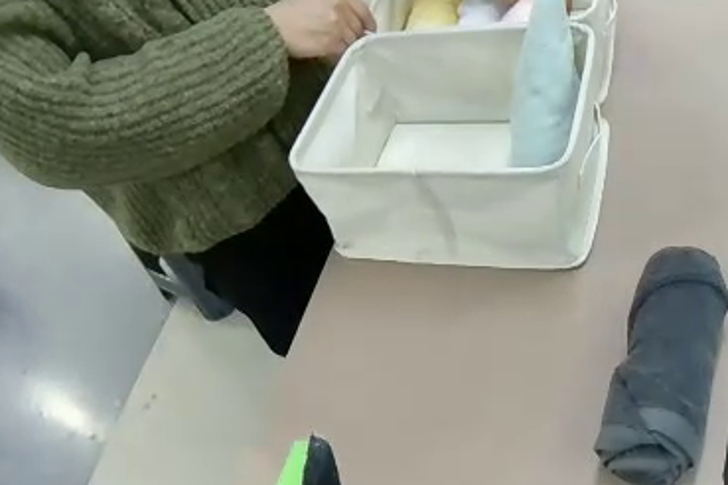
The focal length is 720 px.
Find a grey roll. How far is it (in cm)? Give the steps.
Pixel: (663, 363)
Edges: (623, 357), (714, 378)
Span in the image = sqrt((714 - 623)^2 + (378 - 357)^2) = 93 px
Physical span: about 7.5 cm
Depth = focal length * physical span / span in the image = 720 * 7.5 / 93 = 58.1 cm
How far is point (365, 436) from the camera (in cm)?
63.3
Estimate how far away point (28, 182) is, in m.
2.707
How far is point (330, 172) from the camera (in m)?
0.664
